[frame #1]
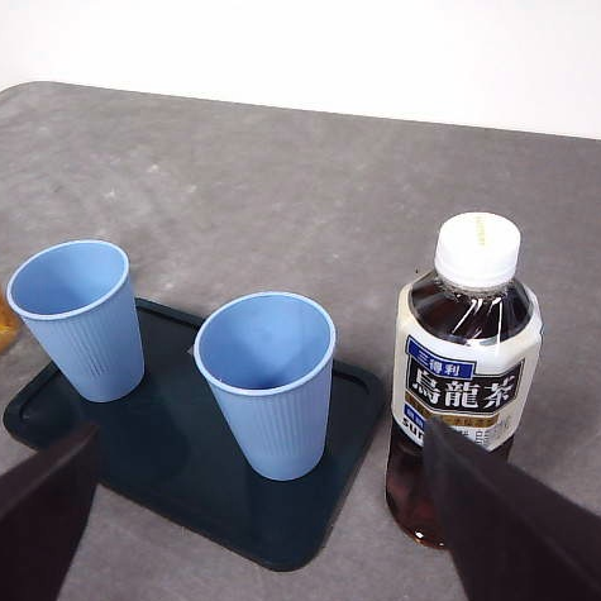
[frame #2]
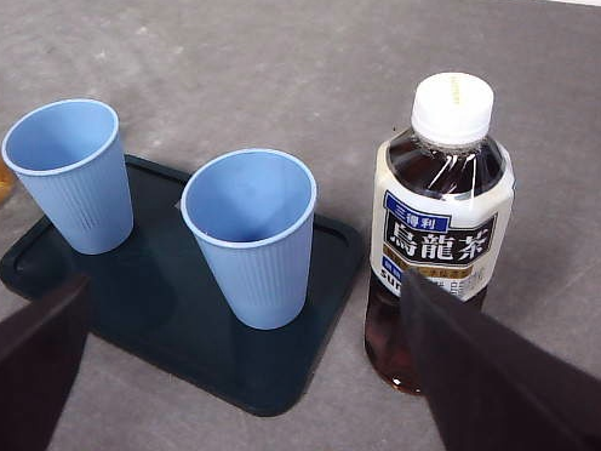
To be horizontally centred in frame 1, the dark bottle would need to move left.
